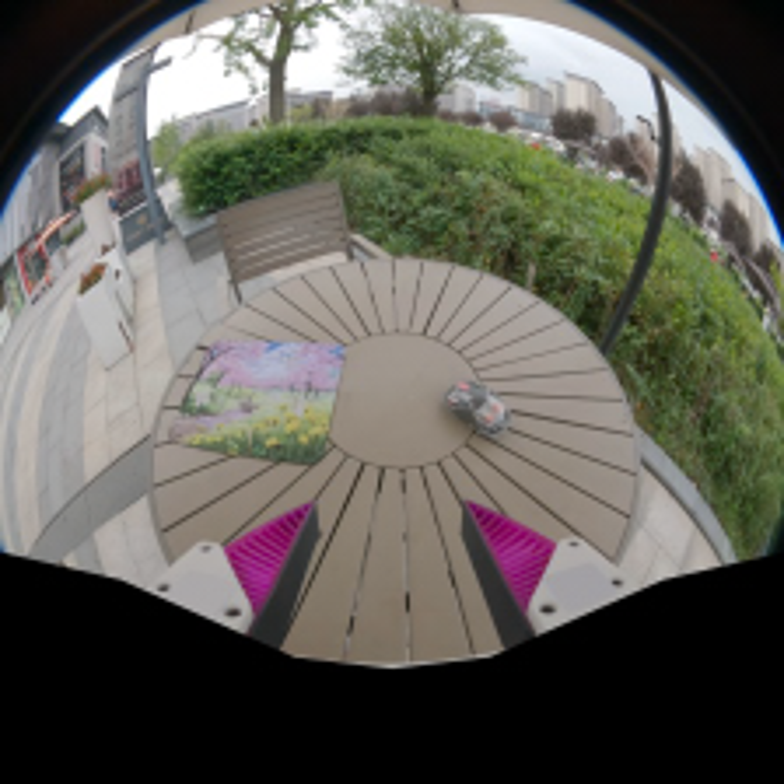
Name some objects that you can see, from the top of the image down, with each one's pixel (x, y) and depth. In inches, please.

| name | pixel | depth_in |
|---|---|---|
| brown slatted chair | [295, 225] | 39.0 |
| small grey toy car | [467, 400] | 16.4 |
| floral placemat | [250, 400] | 17.0 |

